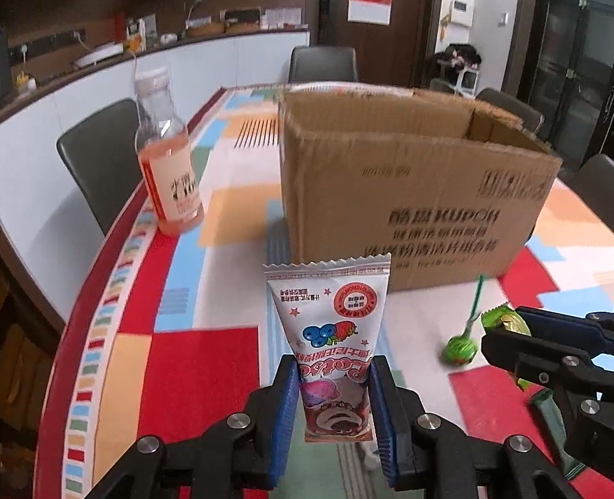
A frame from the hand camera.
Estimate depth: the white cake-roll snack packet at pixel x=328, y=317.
102 millimeters
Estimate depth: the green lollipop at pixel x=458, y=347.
210 millimeters
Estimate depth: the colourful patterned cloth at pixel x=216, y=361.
227 millimeters
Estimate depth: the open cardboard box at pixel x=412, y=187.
199 millimeters
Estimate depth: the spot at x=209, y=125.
668 millimeters
